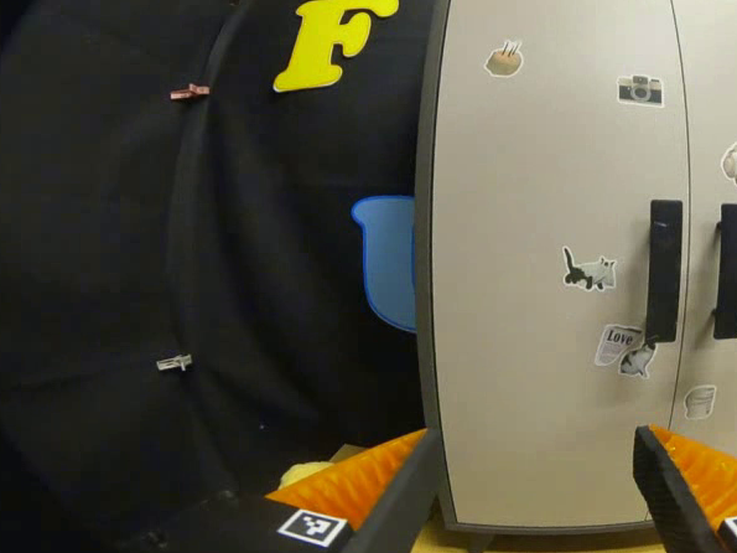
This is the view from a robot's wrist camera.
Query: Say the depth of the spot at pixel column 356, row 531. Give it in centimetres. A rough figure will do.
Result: The camera is 9 centimetres from the spot at pixel column 356, row 531.
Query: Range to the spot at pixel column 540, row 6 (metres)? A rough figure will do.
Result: It's 0.31 metres away.
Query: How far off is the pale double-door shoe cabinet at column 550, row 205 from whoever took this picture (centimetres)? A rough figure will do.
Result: Its depth is about 33 centimetres.
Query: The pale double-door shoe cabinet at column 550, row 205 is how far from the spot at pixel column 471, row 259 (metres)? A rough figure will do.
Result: Straight line: 0.10 metres.
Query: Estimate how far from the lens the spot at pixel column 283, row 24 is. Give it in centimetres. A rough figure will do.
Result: Roughly 83 centimetres.
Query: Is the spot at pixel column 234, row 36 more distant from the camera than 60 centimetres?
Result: Yes
